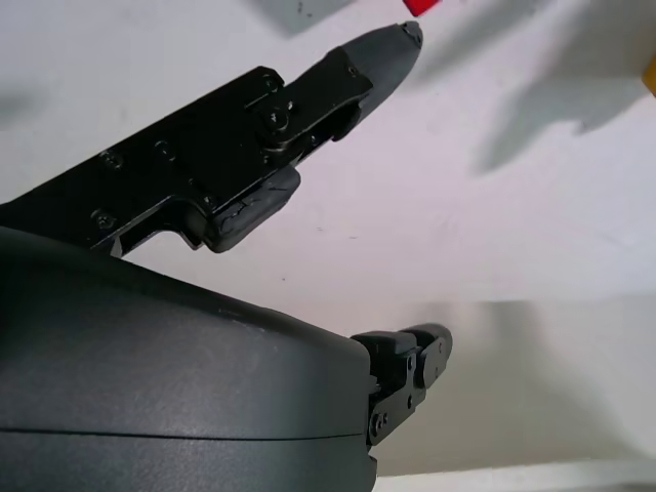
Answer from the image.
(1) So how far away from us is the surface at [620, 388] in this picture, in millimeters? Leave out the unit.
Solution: 641
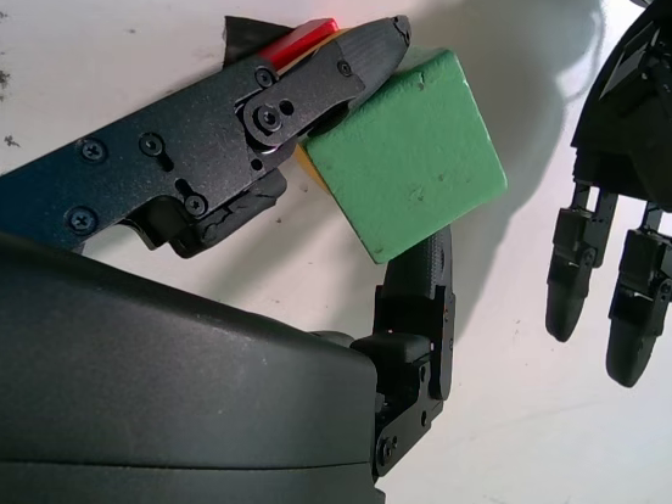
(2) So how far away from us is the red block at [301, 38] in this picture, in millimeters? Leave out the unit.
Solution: 208
